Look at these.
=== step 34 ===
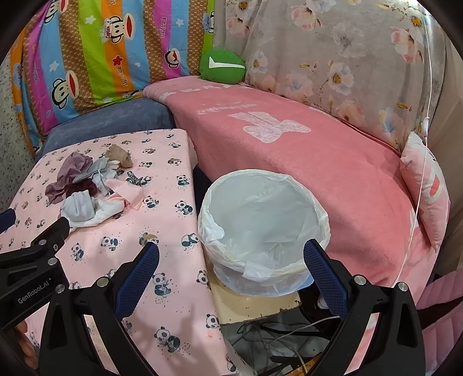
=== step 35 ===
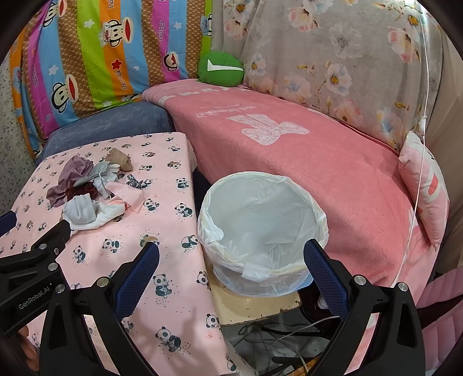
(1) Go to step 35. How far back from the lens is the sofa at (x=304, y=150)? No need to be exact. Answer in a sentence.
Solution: The camera sees the sofa at (x=304, y=150) at a depth of 481 millimetres.
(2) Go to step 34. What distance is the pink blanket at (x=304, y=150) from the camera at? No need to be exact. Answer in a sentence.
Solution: From where the picture was taken, the pink blanket at (x=304, y=150) is about 465 millimetres away.
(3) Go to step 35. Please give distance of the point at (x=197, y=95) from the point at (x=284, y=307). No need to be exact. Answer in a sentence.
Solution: The point at (x=197, y=95) and the point at (x=284, y=307) sit about 982 millimetres from each other.
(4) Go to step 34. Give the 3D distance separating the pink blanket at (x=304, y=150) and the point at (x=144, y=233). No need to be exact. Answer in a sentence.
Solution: The estimated distance from the point at (x=144, y=233) to the pink blanket at (x=304, y=150) is 442 millimetres.
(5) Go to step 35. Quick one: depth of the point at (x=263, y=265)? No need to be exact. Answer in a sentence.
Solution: From the look of it, the point at (x=263, y=265) is 463 millimetres from the camera.
